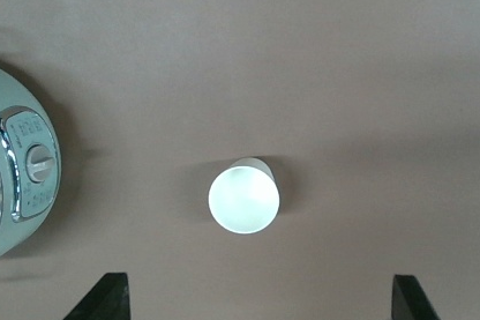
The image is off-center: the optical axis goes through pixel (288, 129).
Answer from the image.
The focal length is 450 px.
> Along the camera axes (x right, y down, z forward), how far is the white cup from the camera in each direction? Give signed values in centimeters.
(-5.0, 7.1, 49.3)
